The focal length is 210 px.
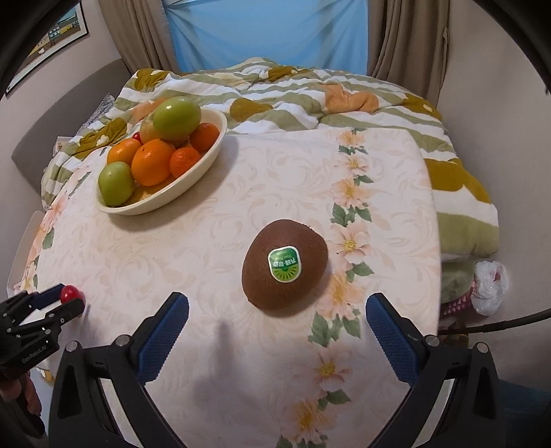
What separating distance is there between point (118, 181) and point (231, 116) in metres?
0.538

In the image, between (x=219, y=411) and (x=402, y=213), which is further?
(x=402, y=213)

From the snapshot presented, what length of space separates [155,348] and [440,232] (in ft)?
1.385

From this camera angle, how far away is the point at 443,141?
478 millimetres

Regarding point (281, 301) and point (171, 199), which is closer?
point (281, 301)

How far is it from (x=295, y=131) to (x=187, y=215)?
18.9 centimetres

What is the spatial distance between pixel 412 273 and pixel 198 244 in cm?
18.3

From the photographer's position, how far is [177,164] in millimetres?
191

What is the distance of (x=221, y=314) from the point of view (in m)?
0.148

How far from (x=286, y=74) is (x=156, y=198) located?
1.000 m

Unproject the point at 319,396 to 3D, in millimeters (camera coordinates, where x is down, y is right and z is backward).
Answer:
(109, 30, -111)

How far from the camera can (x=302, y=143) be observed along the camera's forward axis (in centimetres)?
24.3

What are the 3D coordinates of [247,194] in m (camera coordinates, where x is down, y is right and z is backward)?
(-0.040, -0.028, -0.204)

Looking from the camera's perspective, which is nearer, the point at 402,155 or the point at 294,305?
the point at 294,305

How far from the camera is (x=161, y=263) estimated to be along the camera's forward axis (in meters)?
0.174

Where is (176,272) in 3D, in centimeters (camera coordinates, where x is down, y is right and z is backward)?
(3.2, -8.7, -16.9)

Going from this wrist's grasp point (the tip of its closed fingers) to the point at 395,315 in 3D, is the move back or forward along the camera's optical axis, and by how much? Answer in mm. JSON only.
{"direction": "back", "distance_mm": 47}

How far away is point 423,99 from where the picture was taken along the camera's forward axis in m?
0.655

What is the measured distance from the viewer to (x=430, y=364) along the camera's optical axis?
0.048m

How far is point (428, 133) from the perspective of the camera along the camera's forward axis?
0.501 meters

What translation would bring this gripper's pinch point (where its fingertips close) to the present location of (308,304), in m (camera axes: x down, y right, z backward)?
(0.013, 0.022, -0.018)

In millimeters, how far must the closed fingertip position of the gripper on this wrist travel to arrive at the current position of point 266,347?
43

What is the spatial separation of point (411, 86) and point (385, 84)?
12.33 inches

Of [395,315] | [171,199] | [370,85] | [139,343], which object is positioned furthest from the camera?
[370,85]

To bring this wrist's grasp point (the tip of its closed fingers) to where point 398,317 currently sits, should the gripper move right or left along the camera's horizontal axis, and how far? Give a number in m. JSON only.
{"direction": "right", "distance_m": 0.055}

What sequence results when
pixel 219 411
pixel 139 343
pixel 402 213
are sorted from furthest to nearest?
pixel 402 213, pixel 219 411, pixel 139 343

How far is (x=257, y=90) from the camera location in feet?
2.514
